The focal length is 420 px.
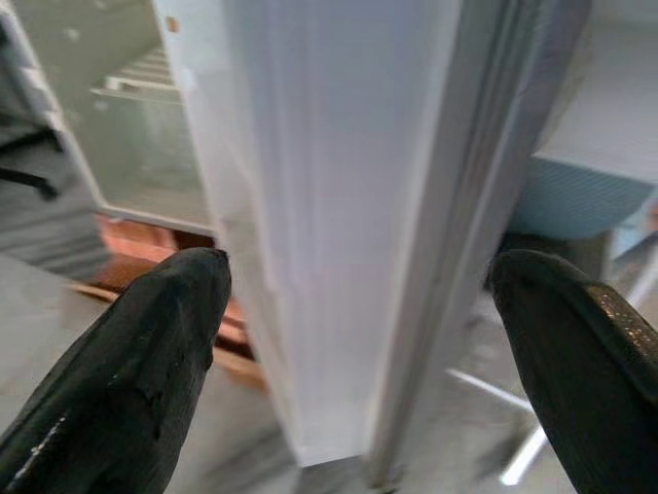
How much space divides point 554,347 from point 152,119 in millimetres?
875

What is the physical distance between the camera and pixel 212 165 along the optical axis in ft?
1.738

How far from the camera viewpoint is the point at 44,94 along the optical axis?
2.309 feet

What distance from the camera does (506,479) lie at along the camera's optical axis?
708 mm

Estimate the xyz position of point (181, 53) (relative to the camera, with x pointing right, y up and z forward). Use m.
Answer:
(-0.151, 0.195, 0.426)

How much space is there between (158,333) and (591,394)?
2.76 inches

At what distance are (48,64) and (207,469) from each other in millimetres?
755

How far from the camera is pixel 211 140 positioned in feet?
1.651

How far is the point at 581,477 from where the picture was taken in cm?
7.0

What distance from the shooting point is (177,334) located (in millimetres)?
71

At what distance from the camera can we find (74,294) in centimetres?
103.2

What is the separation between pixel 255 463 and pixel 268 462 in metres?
0.024

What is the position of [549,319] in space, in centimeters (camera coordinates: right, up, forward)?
(4.2, -1.4, 7.8)

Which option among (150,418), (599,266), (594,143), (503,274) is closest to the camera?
(150,418)

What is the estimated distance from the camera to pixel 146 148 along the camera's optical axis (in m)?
0.894

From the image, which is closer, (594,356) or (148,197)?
(594,356)

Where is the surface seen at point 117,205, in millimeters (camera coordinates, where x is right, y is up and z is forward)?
(-449, 79, 883)

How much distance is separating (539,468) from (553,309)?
84.0 centimetres

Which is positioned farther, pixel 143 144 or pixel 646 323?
pixel 143 144

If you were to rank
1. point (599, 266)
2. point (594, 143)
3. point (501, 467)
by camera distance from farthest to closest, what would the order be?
point (501, 467), point (599, 266), point (594, 143)

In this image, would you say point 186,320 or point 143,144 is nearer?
point 186,320

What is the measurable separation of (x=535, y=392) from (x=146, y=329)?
0.243 feet

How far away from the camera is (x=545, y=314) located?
3.10 inches
